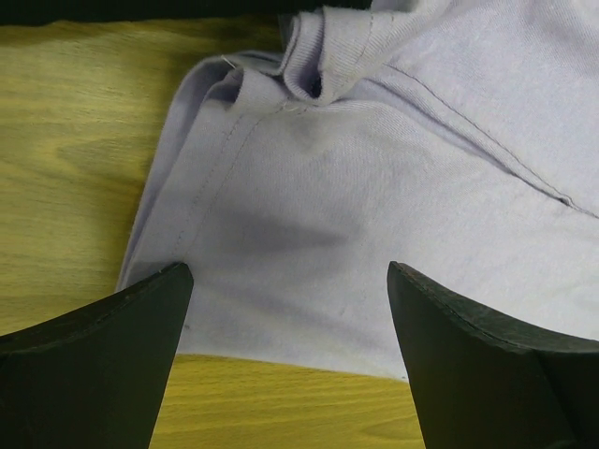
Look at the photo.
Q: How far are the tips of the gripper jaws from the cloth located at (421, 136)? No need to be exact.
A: 0.08 m in a straight line.
